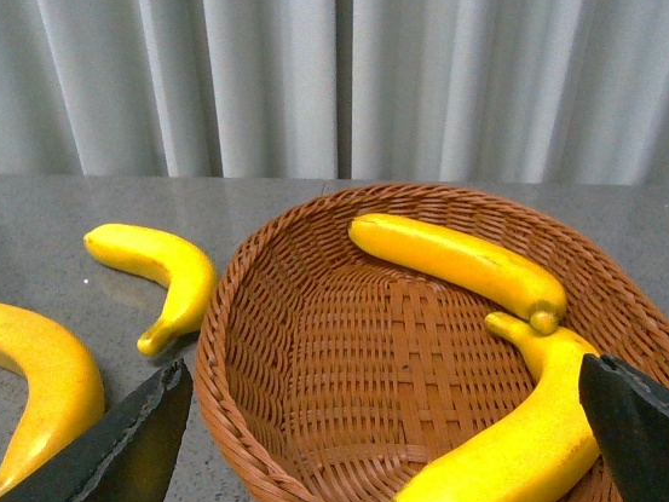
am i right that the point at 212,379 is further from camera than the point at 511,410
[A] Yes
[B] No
[B]
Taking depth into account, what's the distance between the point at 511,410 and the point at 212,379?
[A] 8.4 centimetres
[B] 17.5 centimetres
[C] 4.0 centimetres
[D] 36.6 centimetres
[B]
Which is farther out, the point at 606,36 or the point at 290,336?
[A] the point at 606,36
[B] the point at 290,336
[A]
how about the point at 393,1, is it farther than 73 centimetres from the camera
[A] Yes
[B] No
[B]
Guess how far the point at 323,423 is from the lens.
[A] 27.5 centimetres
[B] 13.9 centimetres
[A]
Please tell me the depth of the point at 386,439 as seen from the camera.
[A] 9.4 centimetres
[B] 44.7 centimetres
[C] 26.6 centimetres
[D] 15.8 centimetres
[C]
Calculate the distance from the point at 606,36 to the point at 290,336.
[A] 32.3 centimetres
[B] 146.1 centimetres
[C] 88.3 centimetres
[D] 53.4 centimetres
[D]
